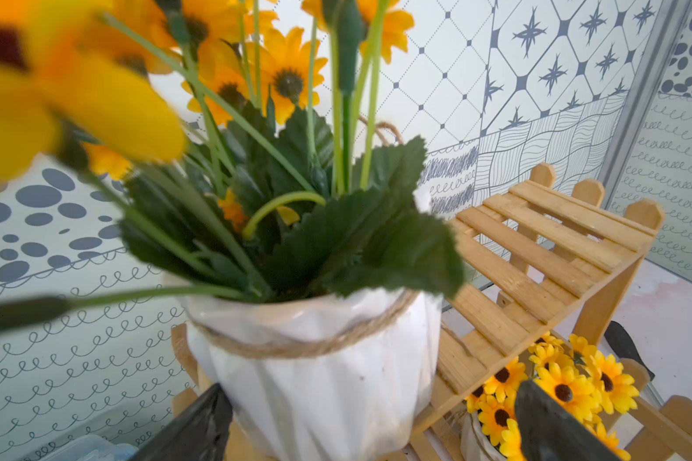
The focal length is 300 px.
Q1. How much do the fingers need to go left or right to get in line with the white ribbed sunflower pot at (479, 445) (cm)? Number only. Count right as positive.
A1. +10

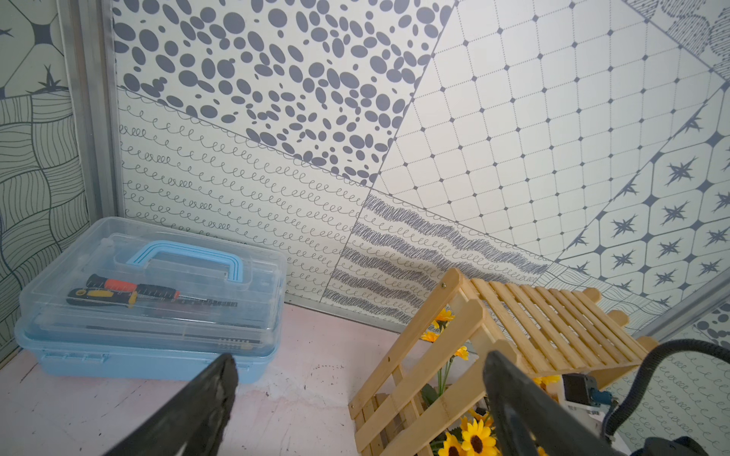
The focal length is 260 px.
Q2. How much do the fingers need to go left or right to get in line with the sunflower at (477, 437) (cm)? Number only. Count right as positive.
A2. +12

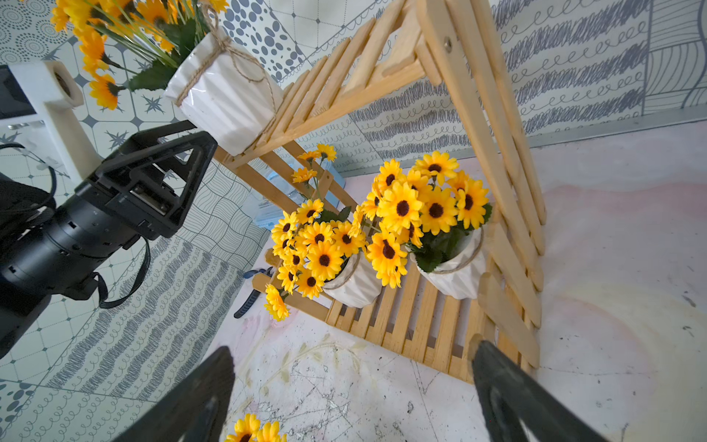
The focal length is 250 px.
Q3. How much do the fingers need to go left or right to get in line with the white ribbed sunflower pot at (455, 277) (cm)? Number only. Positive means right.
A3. +11

